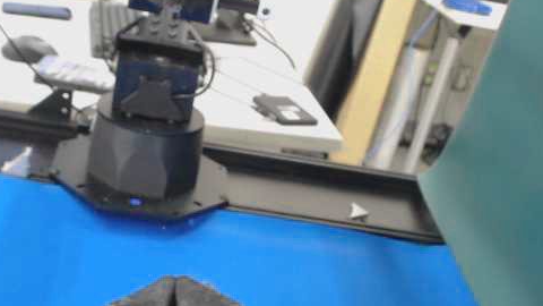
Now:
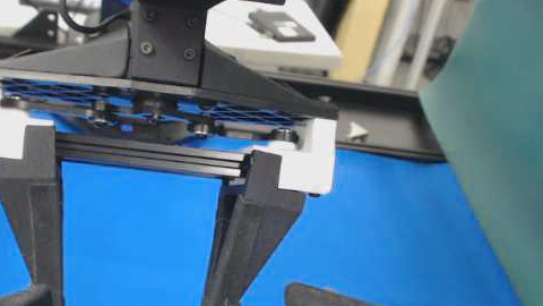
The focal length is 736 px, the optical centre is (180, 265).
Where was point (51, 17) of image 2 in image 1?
[65, 96]
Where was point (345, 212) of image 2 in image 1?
[346, 290]
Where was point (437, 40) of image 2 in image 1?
[434, 126]
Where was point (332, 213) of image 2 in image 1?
[333, 291]
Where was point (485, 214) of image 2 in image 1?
[483, 296]
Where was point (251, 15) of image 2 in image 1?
[256, 99]
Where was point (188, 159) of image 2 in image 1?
moved
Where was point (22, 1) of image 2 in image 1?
[37, 80]
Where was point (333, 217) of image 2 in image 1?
[334, 294]
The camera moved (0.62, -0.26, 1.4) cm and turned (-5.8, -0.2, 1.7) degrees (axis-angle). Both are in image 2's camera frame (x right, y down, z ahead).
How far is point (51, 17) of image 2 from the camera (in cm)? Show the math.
Match in image 1: (65, 96)
Lens distortion: small
With the camera's turn undone = (65, 96) rotated by (5.8, 0.2, -1.7) degrees = (58, 19)
Shift in x = 58 - 51 = 7 px, too small to triangulate
Depth ≈ 87.0 cm
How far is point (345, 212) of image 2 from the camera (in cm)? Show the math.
Match in image 1: (346, 290)
Lens distortion: small
With the camera's turn undone = (346, 290) rotated by (5.8, 0.2, -1.7) degrees = (349, 210)
Shift in x = 349 - 345 = 4 px, too small to triangulate
Depth ≈ 71.0 cm
